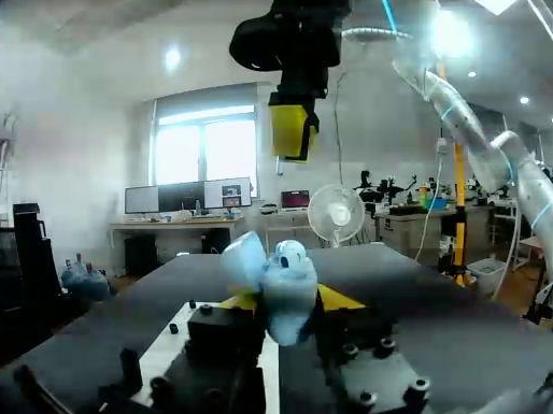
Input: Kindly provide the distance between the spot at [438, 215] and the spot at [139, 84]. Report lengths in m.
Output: 3.715 metres.
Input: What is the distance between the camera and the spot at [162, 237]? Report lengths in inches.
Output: 107.5 inches.
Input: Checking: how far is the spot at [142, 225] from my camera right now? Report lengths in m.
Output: 2.199 metres.
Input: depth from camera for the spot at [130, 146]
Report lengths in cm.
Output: 270.9 centimetres.
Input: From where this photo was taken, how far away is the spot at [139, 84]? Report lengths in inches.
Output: 91.6 inches.
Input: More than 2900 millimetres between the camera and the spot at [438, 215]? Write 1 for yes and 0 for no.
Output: 0
